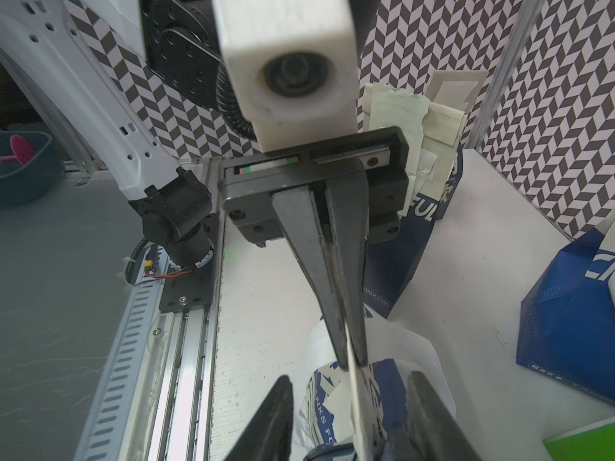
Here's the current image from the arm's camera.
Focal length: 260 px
Operator: Let me know the depth of the surface at (498,40). A rough figure will do.
Robot: about 58 cm
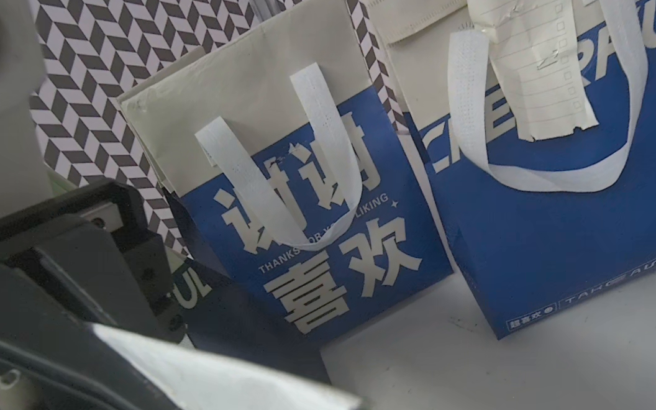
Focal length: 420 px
Operator: Let me know the depth of the surface at (118,392). A rough figure will do.
Robot: about 10 cm
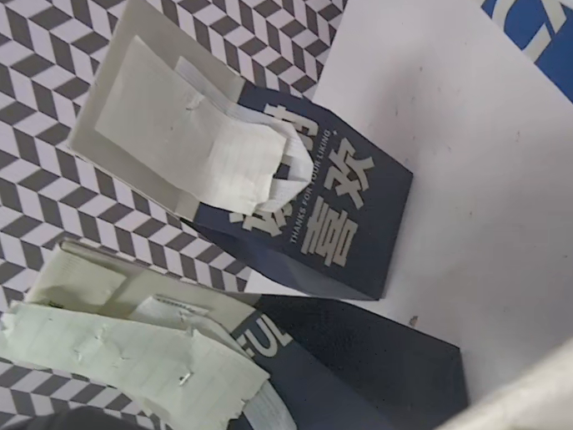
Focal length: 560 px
Operator: Let me know the depth of the surface at (67,18). A rough figure will do.
Robot: about 65 cm
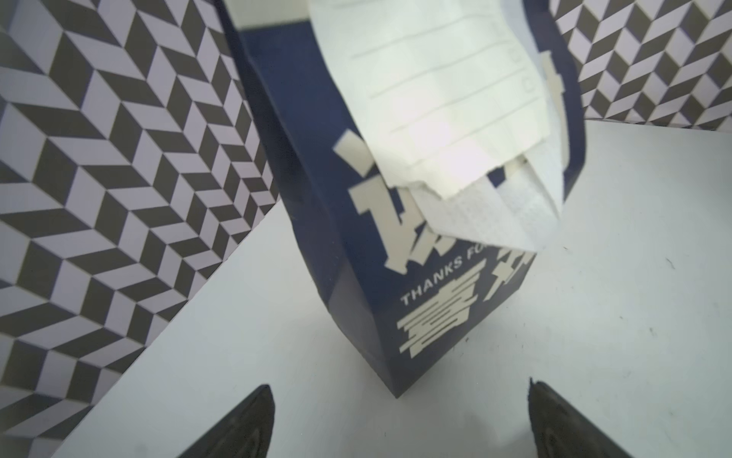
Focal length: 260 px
Operator: Let me know the depth of the surface at (520,331). A rough figure will do.
Robot: about 18 cm
